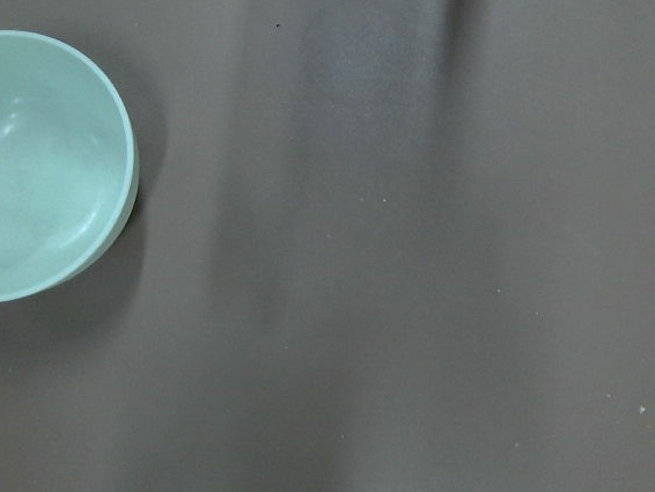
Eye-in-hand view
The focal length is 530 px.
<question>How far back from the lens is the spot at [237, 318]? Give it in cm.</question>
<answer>Maybe 30.3 cm.</answer>
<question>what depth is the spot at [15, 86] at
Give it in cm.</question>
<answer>Depth: 29.4 cm.</answer>
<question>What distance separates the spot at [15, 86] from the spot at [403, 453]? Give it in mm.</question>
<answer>Roughly 294 mm in a straight line.</answer>
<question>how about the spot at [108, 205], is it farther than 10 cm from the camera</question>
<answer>Yep.</answer>
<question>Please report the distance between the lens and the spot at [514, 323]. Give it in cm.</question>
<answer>It's 30.3 cm away.</answer>
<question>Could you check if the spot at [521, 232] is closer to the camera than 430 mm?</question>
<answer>Yep.</answer>
